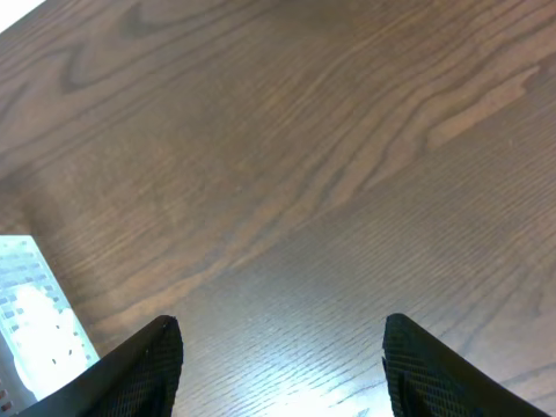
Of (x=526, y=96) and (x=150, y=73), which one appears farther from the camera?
(x=150, y=73)

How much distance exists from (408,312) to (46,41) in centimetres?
46.6

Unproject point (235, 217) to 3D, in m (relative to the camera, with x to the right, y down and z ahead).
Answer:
(-0.042, 0.009, 0.375)

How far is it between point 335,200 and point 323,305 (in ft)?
0.333

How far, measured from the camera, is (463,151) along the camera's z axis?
34.8 cm

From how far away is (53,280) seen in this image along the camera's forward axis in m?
0.395

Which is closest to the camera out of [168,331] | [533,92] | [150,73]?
[168,331]

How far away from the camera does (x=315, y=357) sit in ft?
1.202

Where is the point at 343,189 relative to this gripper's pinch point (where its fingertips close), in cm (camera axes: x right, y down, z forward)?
(6.4, -5.3, 26.7)

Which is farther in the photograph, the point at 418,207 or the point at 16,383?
the point at 16,383

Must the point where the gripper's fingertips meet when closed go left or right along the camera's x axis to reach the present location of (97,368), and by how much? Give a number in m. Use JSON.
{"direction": "left", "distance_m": 0.031}

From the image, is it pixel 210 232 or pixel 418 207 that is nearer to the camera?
pixel 418 207

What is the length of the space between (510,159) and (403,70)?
12.8 centimetres

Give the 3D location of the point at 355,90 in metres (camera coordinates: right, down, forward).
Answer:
(0.074, -0.113, 0.359)

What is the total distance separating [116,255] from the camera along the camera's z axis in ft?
1.283

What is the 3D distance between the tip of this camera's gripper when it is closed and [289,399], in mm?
315

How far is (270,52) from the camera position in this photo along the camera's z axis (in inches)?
14.52

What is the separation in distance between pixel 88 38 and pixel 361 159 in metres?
0.312

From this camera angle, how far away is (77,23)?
1.293 ft

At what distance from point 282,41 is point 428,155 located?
179 millimetres

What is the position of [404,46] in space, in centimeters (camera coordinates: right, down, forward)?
(12.0, -15.3, 35.3)

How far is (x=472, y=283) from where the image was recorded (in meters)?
0.348

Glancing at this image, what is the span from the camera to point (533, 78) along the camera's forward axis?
339 millimetres

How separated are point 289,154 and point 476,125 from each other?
0.176 metres

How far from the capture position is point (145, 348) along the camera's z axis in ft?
0.239

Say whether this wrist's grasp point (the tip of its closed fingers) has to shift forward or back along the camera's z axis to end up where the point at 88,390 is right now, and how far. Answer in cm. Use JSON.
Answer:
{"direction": "back", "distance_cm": 3.7}

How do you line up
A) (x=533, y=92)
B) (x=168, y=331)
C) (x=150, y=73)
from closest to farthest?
(x=168, y=331), (x=533, y=92), (x=150, y=73)
